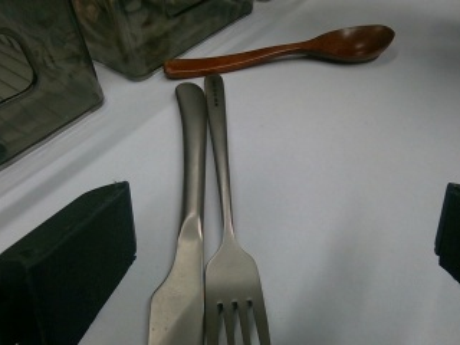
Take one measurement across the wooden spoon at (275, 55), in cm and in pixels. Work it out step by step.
Actual size ≈ 17.6 cm
Edge pixels: (166, 71), (392, 39)
Size in pixels = √((392 − 166)² + (71 − 39)²) = 228 px
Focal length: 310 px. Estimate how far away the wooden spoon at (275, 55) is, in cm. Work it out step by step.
Depth = focal length × actual size / size in pixels = 310 × 17.6 / 228 = 23.9 cm
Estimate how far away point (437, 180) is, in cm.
18.0
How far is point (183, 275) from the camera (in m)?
0.133
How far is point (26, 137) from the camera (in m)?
0.166
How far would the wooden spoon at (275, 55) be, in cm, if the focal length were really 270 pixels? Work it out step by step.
Depth = focal length × actual size / size in pixels = 270 × 17.6 / 228 = 20.8 cm
